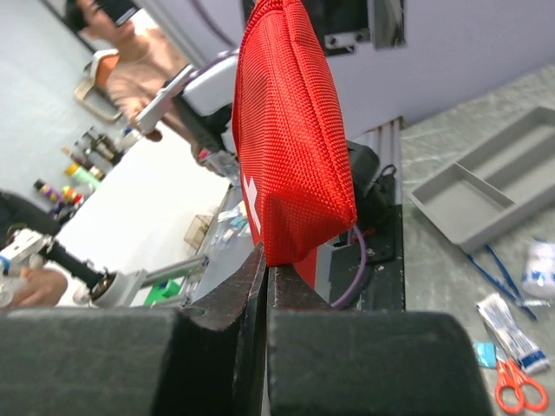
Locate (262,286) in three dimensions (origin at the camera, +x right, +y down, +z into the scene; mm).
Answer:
(-6, 22, 93)

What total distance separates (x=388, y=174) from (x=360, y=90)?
0.708ft

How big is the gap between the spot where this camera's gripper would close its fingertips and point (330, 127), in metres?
0.063

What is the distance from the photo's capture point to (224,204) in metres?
1.058

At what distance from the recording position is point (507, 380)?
12.83 inches

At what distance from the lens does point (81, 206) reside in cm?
206.5

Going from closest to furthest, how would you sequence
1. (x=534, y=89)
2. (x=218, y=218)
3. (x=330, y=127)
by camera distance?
(x=330, y=127)
(x=534, y=89)
(x=218, y=218)

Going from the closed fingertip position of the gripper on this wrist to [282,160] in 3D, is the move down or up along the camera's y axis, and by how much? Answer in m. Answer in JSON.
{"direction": "up", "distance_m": 0.033}

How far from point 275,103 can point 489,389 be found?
0.368 meters

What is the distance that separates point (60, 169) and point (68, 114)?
426 mm

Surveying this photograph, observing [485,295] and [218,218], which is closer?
[485,295]

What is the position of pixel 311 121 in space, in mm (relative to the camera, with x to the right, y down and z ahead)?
(9, -27, 109)

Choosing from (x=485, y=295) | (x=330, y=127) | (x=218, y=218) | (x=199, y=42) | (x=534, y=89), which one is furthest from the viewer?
(x=218, y=218)

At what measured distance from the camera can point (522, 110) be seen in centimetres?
55.9

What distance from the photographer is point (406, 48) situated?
66.0 centimetres

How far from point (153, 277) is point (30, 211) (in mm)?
1322

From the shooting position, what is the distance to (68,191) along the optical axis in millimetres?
2158

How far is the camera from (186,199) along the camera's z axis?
8.423 ft

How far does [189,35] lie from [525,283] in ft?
2.599

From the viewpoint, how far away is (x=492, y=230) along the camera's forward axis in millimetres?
424

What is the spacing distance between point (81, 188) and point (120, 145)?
1.529ft

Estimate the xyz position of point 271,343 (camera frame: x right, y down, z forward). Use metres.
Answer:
(-0.001, 0.013, 0.032)

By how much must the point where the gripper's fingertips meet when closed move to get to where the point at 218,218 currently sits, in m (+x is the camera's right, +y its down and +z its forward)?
(-0.188, 0.019, 0.853)

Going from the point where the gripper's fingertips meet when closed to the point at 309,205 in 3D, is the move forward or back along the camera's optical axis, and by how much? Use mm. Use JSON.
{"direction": "back", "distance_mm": 47}

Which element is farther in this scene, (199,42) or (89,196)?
(89,196)

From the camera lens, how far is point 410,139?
0.698 m
